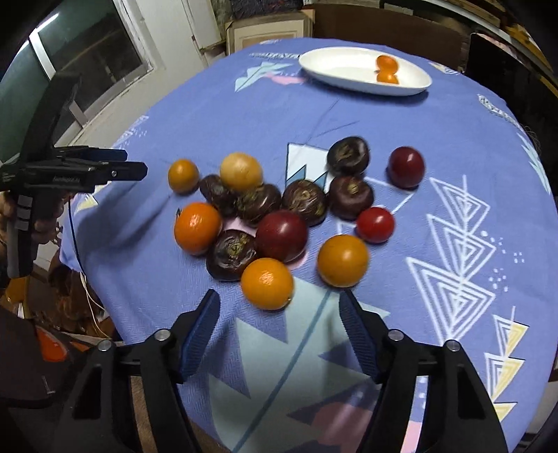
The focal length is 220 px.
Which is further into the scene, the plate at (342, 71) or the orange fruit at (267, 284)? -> plate
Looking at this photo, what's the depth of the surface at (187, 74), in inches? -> 40.5
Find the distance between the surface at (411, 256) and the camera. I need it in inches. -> 6.0
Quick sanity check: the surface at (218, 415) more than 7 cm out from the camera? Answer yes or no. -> yes
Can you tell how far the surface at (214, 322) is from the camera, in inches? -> 4.3
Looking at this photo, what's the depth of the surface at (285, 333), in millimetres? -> 143
